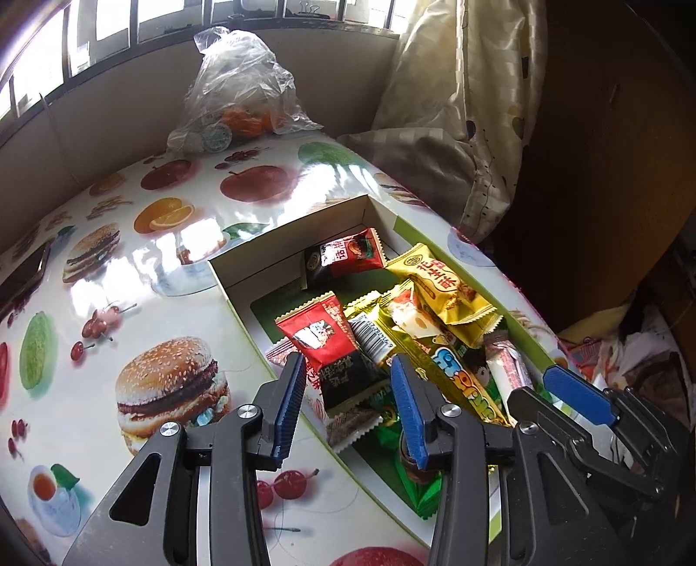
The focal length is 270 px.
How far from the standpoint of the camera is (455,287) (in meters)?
0.156

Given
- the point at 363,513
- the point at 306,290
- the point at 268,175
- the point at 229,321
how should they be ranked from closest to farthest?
the point at 363,513
the point at 229,321
the point at 306,290
the point at 268,175

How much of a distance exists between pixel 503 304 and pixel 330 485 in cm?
20.2

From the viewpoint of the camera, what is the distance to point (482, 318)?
15.9cm

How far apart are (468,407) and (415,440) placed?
0.260ft

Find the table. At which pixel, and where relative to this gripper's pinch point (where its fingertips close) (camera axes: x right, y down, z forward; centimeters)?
[144,279], offset (-18.0, -4.7, 5.9)

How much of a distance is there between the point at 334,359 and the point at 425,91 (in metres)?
0.657

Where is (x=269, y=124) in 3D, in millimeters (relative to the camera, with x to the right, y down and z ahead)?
(-118, -257, 340)

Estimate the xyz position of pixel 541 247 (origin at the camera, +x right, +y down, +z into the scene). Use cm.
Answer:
(63.0, -14.6, 68.7)

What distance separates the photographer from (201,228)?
232 mm

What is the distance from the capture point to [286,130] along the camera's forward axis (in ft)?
1.120

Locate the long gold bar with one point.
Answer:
(413,348)

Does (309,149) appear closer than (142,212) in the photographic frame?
No

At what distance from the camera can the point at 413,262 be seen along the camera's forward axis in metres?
0.187

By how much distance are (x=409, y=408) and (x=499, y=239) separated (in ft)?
2.663

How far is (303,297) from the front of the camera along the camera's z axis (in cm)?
19.6

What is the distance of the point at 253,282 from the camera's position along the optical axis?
0.197 meters

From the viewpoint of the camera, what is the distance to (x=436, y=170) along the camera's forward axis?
505 mm

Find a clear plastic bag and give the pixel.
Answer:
(237, 94)

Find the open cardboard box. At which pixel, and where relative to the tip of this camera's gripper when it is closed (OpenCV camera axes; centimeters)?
(261, 257), offset (-6.4, -6.1, 6.5)

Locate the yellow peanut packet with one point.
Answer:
[444, 290]
